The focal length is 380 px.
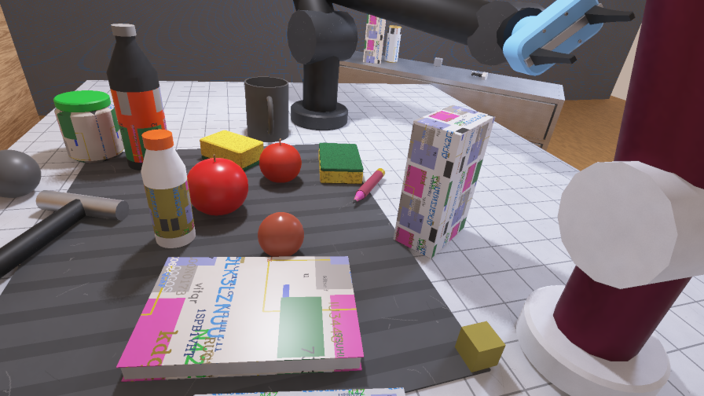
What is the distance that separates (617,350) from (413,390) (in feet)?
0.59

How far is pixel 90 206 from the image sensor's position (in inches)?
19.45

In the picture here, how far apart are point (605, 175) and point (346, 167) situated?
1.327 ft

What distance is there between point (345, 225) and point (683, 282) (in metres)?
0.36

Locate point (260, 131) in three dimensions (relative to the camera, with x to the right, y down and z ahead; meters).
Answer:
(-0.186, -0.135, 0.771)

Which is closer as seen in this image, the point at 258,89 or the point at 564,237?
the point at 564,237

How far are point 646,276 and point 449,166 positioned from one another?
21.0 cm

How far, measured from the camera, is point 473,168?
19.16 inches

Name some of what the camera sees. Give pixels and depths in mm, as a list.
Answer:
- sponge [232, 148]: 642 mm
- book [246, 319]: 359 mm
- bottle [133, 93]: 568 mm
- marker [369, 185]: 620 mm

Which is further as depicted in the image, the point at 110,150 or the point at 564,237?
the point at 110,150

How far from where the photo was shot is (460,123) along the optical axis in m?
0.44

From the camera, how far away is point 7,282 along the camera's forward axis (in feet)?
1.32

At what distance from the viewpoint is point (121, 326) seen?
0.36 m

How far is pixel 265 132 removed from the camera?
0.77 metres

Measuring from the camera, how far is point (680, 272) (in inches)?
10.38

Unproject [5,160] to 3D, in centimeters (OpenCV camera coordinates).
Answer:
(-45.9, -4.9, 50.3)

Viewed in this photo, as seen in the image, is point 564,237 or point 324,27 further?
point 324,27

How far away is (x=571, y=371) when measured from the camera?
1.079 feet
